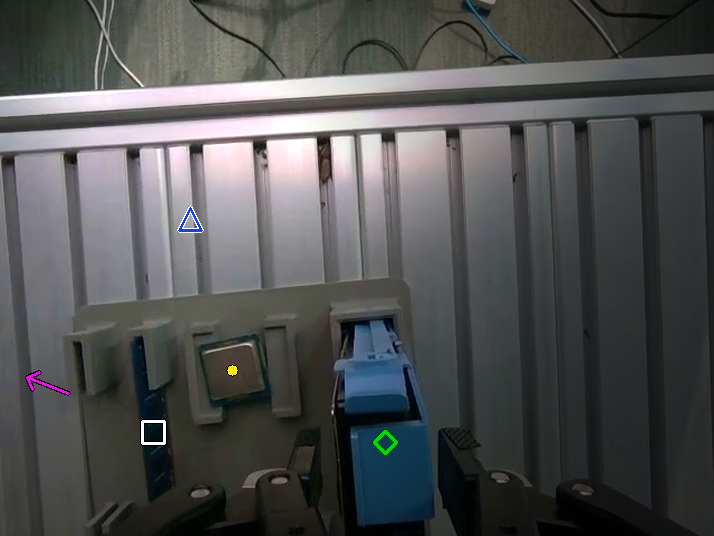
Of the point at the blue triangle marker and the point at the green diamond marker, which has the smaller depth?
point at the green diamond marker
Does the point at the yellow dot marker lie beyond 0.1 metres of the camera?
Yes.
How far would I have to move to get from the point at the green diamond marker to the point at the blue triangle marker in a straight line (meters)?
0.210
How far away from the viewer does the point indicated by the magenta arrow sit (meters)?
0.281
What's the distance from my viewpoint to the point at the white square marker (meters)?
0.253
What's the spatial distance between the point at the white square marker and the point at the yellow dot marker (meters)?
0.057
